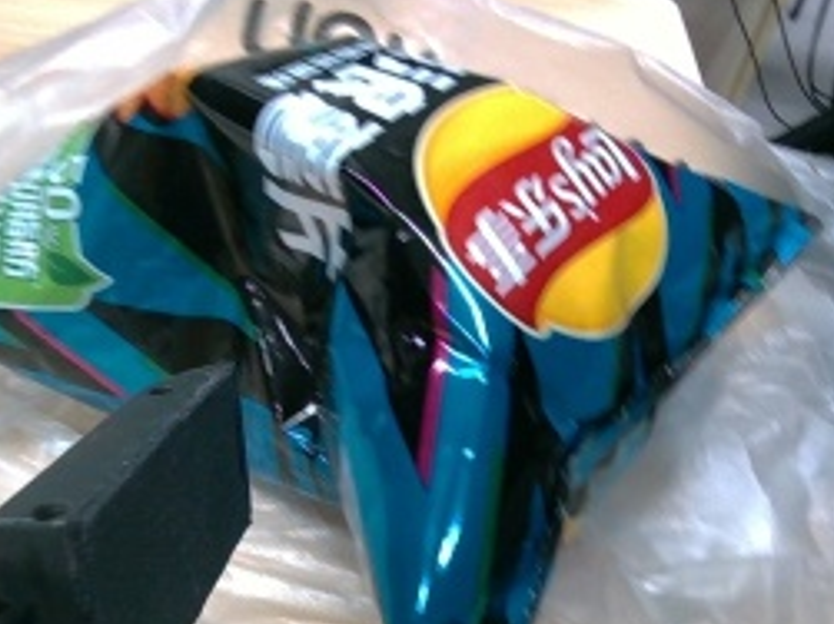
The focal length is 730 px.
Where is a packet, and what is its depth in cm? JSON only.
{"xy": [347, 220], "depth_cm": 13.4}
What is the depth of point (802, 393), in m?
0.24
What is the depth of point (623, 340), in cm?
14.2
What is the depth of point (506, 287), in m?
0.13
